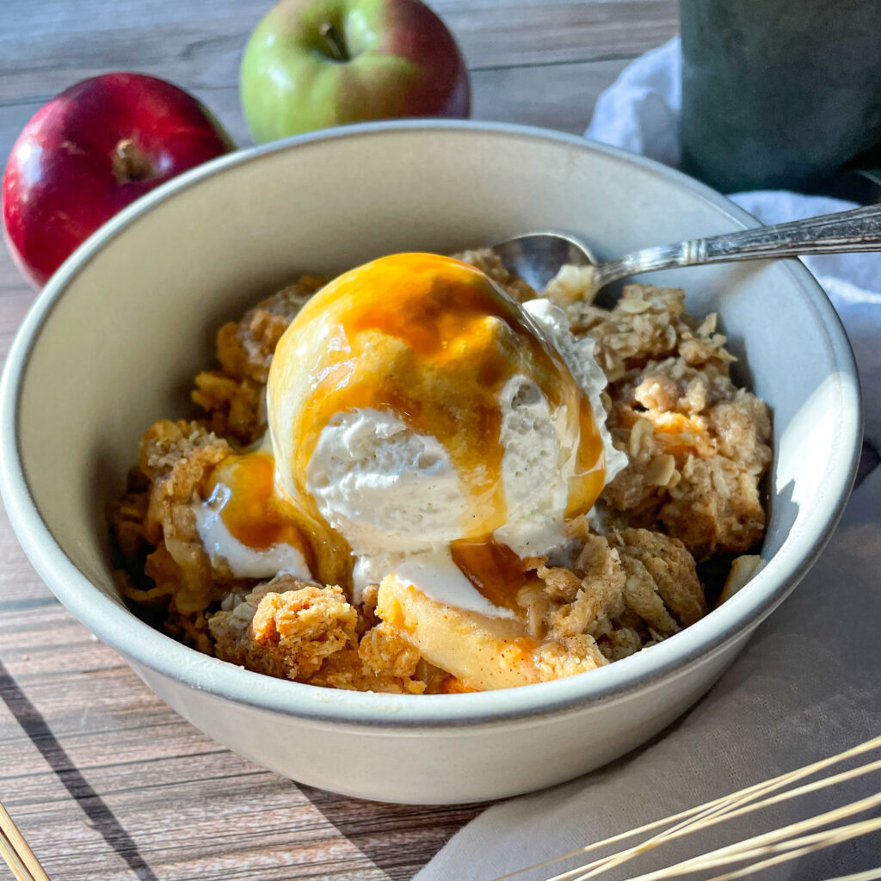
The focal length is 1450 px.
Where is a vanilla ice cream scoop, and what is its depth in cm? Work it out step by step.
Location: (434, 417)
Opposite edges: (278, 346), (597, 494)
Size in pixels = sqrt((597 - 278)**2 + (494 - 346)**2) = 352 px
Actual size ~ 6.2 cm
Distance from the camera = focal length * actual size / size in pixels = 1450 * 6.2 / 352 = 25.5 cm
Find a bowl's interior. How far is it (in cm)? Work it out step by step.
Location: (364, 218)
Opposite edges: (49, 311), (814, 286)
Size in pixels = sqrt((814 - 49)**2 + (311 - 286)**2) = 765 px
Actual size ~ 16.2 cm
Distance from the camera = focal length * actual size / size in pixels = 1450 * 16.2 / 765 = 30.7 cm
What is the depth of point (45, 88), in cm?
41.2
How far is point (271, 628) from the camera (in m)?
0.251
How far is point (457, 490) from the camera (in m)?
0.251
